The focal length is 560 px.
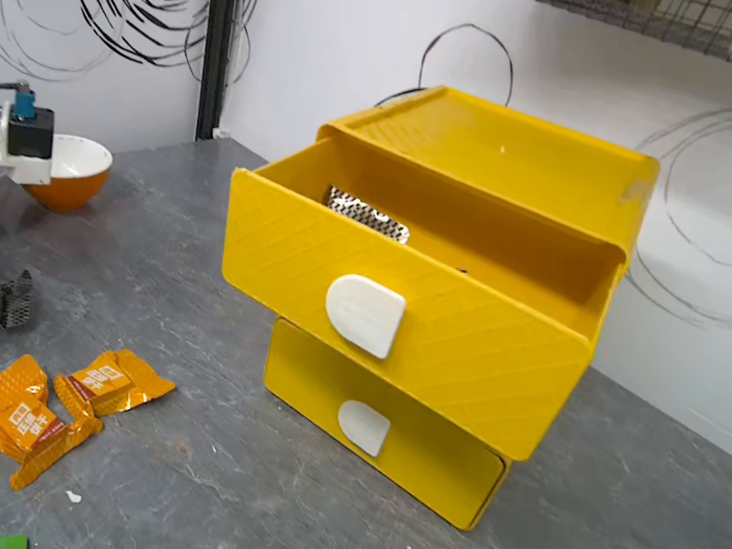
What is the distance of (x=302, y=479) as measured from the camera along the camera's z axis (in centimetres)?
41.3

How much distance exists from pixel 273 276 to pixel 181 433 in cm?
17.9

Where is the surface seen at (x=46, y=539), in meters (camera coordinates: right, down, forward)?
(-0.197, 0.153, 0.311)

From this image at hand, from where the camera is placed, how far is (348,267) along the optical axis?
0.916ft

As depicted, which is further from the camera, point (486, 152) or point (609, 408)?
point (609, 408)

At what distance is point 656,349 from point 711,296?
70 millimetres

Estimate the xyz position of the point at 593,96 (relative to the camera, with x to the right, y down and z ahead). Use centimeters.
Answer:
(22.5, -17.3, 64.1)

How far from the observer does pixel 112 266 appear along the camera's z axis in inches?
21.57

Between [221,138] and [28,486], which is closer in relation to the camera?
[28,486]

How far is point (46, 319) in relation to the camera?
45.6cm

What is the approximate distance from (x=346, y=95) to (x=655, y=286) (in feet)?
1.44

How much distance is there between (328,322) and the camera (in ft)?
0.98

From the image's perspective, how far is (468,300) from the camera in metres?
0.26

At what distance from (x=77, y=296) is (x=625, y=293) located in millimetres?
568

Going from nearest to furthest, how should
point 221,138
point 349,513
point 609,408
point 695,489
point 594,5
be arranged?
point 349,513 < point 594,5 < point 695,489 < point 609,408 < point 221,138

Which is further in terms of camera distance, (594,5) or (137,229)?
(137,229)

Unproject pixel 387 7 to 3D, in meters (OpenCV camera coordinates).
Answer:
(0.020, -0.328, 0.751)

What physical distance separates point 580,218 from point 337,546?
24.5cm

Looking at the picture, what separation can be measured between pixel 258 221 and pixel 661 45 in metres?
0.48

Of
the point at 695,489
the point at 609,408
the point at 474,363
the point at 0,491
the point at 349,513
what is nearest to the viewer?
the point at 474,363

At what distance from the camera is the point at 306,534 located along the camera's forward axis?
0.38 meters

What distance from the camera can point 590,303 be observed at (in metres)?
0.34

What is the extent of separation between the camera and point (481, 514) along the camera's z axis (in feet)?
1.34
